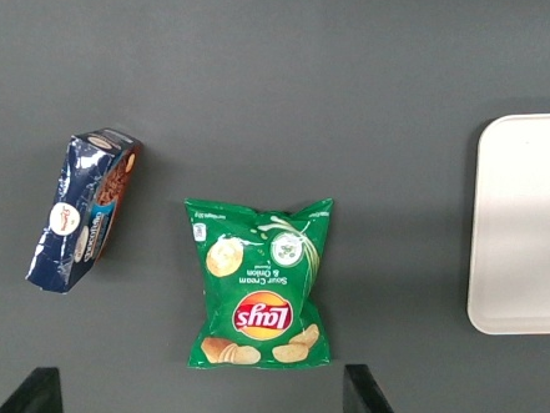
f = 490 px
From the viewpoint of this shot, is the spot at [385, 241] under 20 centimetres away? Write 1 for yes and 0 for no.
0
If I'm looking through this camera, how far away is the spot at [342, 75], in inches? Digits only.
21.0
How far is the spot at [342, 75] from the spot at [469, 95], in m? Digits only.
0.142
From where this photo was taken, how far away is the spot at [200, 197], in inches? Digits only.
21.8
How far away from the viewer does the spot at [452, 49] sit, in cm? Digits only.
53.9
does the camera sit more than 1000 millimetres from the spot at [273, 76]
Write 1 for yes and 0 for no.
0
